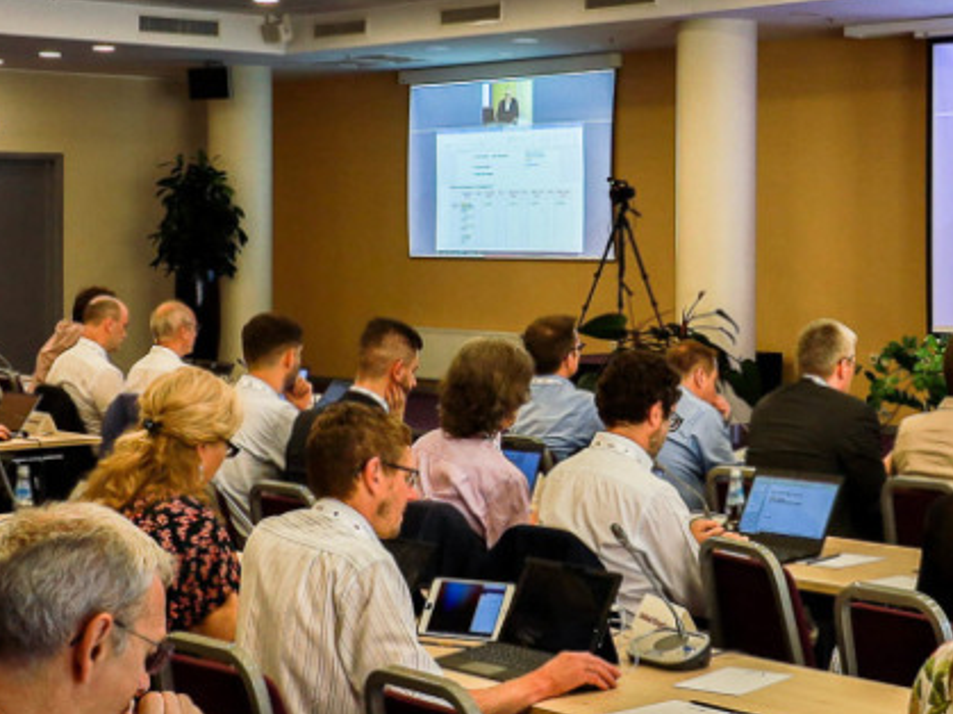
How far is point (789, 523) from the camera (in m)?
5.805
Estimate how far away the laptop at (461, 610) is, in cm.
442.2
